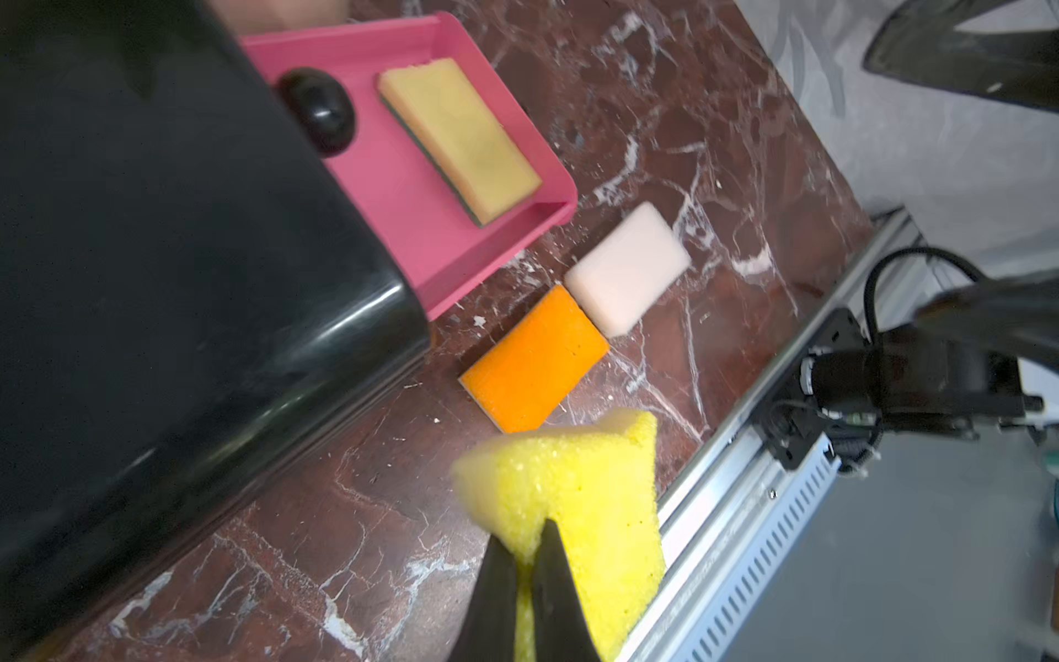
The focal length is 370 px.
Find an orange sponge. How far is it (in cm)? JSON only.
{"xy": [536, 358], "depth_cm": 30.2}
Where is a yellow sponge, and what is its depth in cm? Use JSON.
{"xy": [579, 475], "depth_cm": 10.1}
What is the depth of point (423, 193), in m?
0.263
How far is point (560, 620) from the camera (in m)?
0.063
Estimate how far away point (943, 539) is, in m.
0.441
